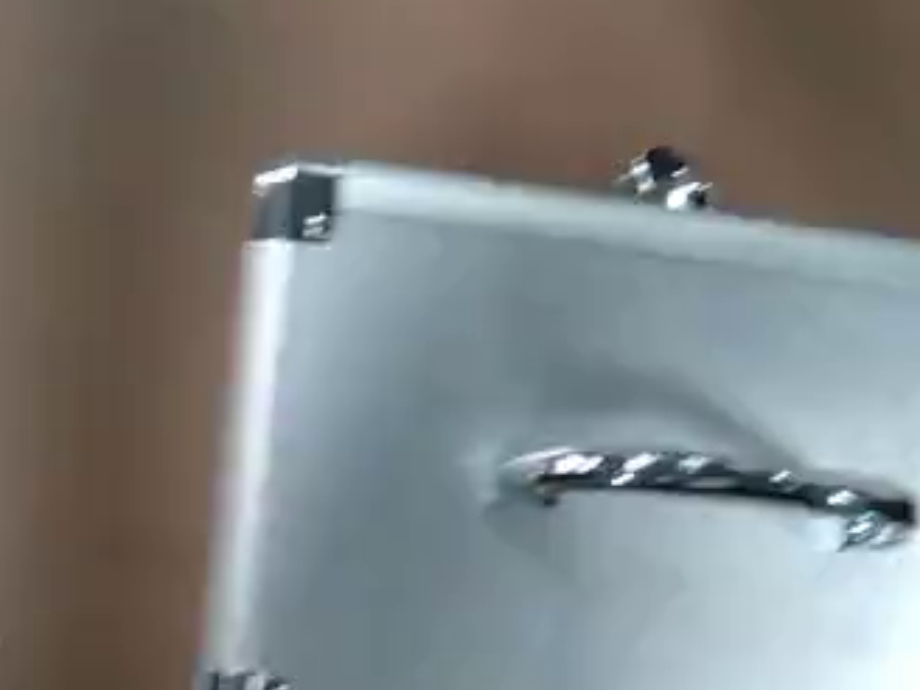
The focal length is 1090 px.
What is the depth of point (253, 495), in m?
0.285
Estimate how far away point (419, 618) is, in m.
0.292
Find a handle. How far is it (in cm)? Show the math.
Pixel: (876, 517)
Opposite edges: (507, 461), (915, 522)
Apparent size = sqrt((915 - 507)**2 + (522 - 461)**2) = 413 px
True size ~ 11.3 cm
Distance = focal length * true size / apparent size = 1090 * 11.3 / 413 = 29.8 cm
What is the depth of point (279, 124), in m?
0.419
